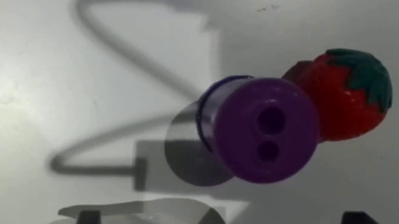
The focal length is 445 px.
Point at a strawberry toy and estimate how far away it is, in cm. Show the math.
Position in the image: (345, 99)
Edge pixels: (329, 49), (367, 132)
Span in pixels = √((367 − 329)² + (132 − 49)²) = 91 px
Physical span ≈ 4.3 cm
Distance = focal length × physical span ÷ span in pixels = 445 × 4.3 ÷ 91 = 21.0 cm
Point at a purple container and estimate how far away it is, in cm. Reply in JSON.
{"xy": [267, 132], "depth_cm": 18.5}
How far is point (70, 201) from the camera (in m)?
0.253
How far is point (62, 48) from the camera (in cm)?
23.3
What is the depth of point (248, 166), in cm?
18.8
